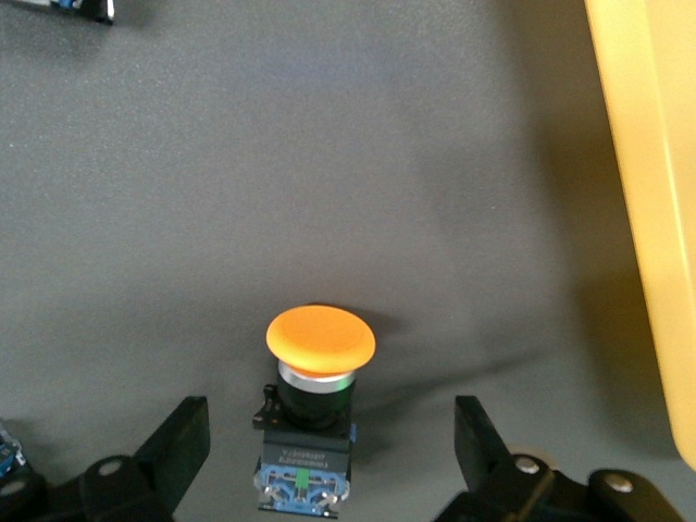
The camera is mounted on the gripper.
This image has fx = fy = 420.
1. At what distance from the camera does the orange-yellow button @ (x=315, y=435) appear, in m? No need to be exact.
The depth of the orange-yellow button @ (x=315, y=435) is 0.16 m.
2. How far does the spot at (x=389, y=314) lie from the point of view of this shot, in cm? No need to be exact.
The distance between the lens and the spot at (x=389, y=314) is 17 cm.
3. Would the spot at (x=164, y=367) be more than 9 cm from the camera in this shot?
yes
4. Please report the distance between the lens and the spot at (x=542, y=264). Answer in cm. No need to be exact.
The range from the camera to the spot at (x=542, y=264) is 16 cm.
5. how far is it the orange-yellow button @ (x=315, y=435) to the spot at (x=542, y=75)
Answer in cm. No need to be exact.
A string stretched from the orange-yellow button @ (x=315, y=435) to the spot at (x=542, y=75) would measure 15 cm.
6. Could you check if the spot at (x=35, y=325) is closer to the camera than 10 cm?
no
